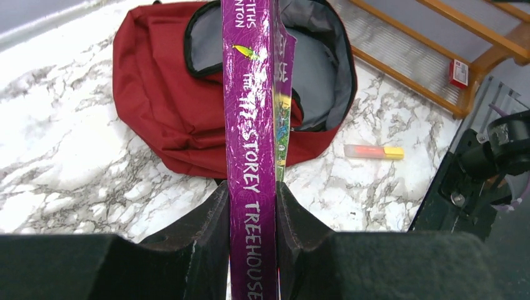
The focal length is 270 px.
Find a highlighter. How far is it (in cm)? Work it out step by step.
Position in the image: (355, 151)
Edge pixels: (344, 150), (403, 153)
Span in pixels = √((403 − 344)² + (153 − 150)²) = 59 px
True span ≈ 11.6 cm
Depth = focal length × true span ÷ span in pixels = 270 × 11.6 ÷ 59 = 53.1 cm
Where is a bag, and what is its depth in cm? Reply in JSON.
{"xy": [168, 40], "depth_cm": 45.9}
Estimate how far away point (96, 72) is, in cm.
46.1
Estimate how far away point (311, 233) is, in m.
0.078
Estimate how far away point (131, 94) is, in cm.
40.1
